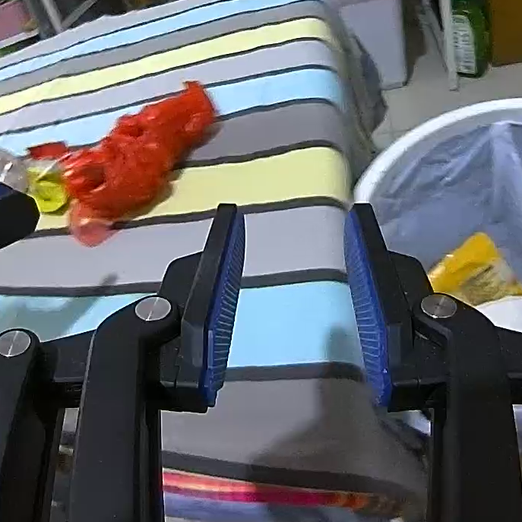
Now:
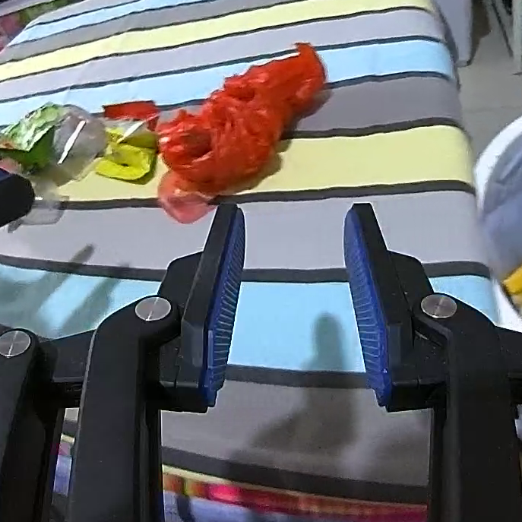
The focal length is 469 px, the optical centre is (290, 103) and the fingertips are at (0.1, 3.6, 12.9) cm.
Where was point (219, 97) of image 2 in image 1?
[113, 135]
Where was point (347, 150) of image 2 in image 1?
[231, 175]
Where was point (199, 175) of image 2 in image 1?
[98, 204]
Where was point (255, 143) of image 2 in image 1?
[144, 174]
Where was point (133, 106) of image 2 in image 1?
[50, 147]
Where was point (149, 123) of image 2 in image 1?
[62, 161]
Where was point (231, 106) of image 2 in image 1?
[122, 142]
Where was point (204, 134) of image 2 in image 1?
[99, 167]
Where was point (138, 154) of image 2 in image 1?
[54, 189]
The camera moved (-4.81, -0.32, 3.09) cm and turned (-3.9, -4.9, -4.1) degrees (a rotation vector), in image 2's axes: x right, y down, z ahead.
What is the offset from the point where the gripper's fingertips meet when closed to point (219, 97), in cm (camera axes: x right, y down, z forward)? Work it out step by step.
Match in image 1: (113, 135)
Lens distortion: too large to triangulate
Estimated depth ≈ 25.8 cm
Right of the camera = (x − centre x) × depth ÷ focal length = (219 − 290) × 25.8 ÷ 469 = -3.9 cm
Down from the camera = (y − centre y) × depth ÷ focal length = (97 − 103) × 25.8 ÷ 469 = -0.3 cm
From the fingertips = (right, down, depth) − fingertips = (-3.9, -0.3, 25.8) − (0.1, 3.6, 12.9) = (-4.0, -3.9, 12.9) cm
If I closed now, would that point be between the fingertips? no
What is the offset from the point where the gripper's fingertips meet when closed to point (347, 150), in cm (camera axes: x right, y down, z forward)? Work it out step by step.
Match in image 1: (231, 175)
Lens distortion: small
With the camera's turn undone = (231, 175) rotated by (3.9, 4.9, 4.1) degrees = (268, 139)
Parallax in x = 268 − 347 = -79 px
Pixels from centre = 268 − 290 = -22 px
Depth = (focal length × move right − pixels from centre × move ahead) ÷ parallax = (469 × (-4.81) − (-22) × 3.09) ÷ (-79) = (-2255.89 − (-67.98)) ÷ (-79) = -2187.91 ÷ (-79) = 27.7 cm
Right of the camera = (x − centre x) × depth ÷ focal length = (347 − 290) × 27.7 ÷ 469 = 3.4 cm
Down from the camera = (y − centre y) × depth ÷ focal length = (150 − 103) × 27.7 ÷ 469 = 2.8 cm
From the fingertips = (right, down, depth) − fingertips = (3.4, 2.8, 27.7) − (0.1, 3.6, 12.9) = (3.3, -0.8, 14.8) cm
If I closed now, would that point be between the fingertips? no
